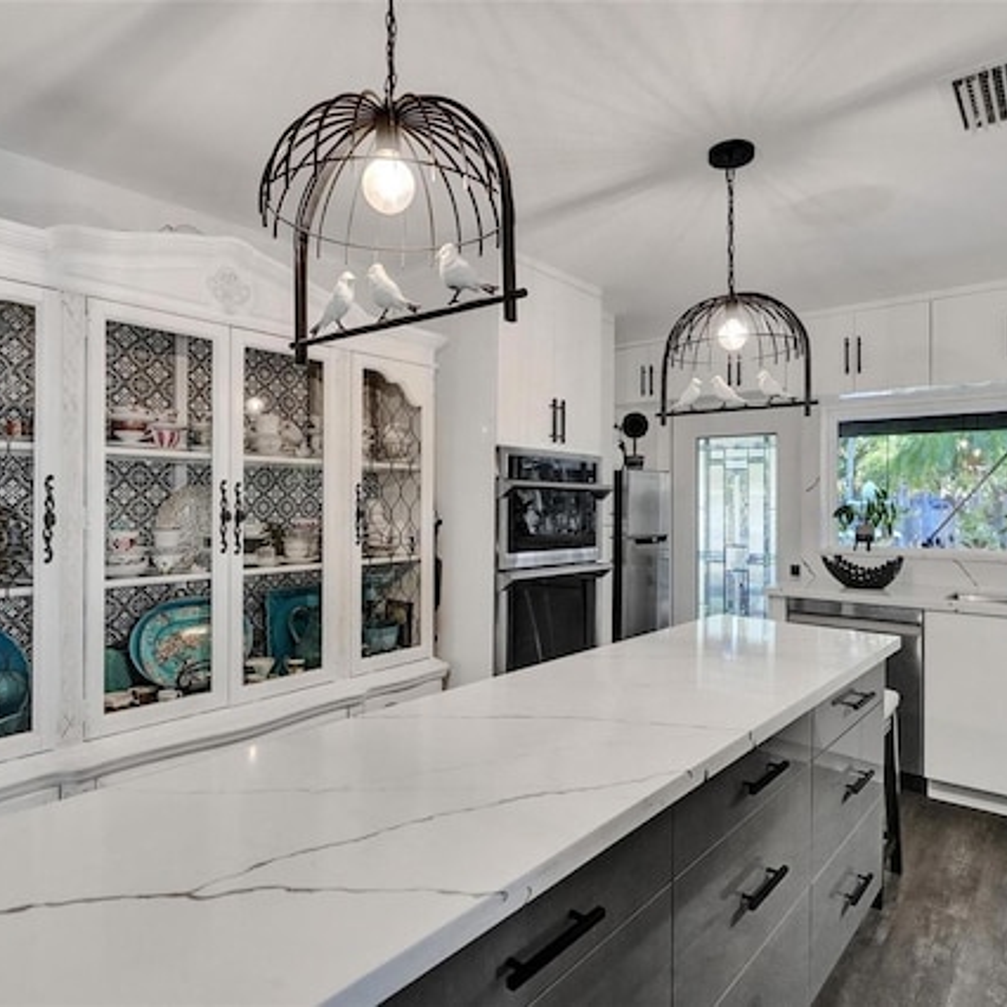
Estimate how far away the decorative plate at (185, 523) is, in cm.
234.2
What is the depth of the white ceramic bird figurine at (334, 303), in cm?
134.4
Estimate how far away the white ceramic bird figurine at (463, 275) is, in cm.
121.0
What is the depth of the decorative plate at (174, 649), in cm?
229.1
